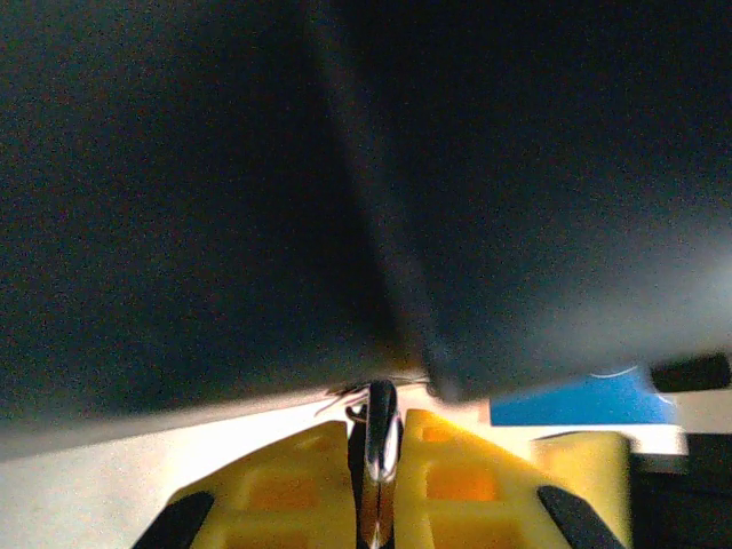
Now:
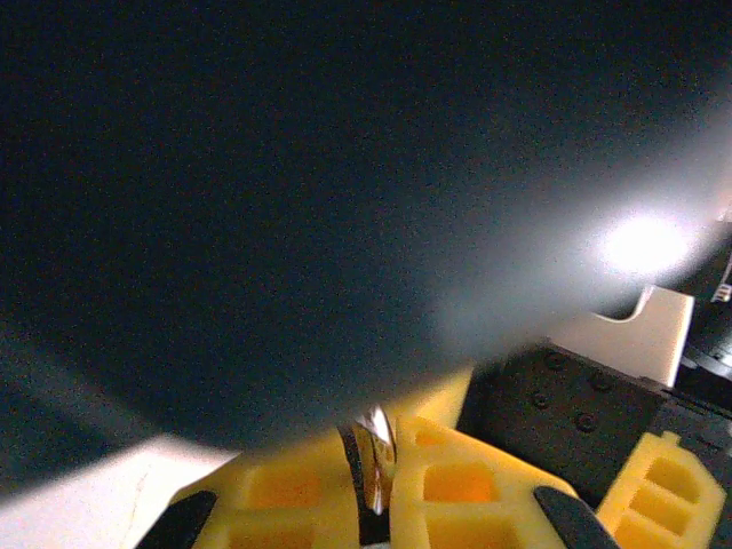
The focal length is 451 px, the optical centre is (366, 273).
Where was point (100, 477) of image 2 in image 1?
hidden
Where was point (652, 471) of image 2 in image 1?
out of view
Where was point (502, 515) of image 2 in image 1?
on the gripper
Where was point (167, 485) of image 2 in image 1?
hidden
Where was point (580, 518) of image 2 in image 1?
on the gripper
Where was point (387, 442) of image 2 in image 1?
moved
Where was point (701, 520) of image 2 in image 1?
out of view
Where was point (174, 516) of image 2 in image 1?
on the gripper
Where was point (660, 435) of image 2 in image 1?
out of view
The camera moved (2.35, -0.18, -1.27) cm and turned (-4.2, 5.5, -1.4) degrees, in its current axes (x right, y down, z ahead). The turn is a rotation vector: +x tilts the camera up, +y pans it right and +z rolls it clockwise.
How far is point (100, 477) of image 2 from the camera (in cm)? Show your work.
Match in image 1: hidden, so can't triangulate
Depth by eye ≈ 15.8 cm
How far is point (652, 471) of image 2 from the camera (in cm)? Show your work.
Match in image 1: out of view, so can't triangulate
Depth by eye ≈ 12.0 cm
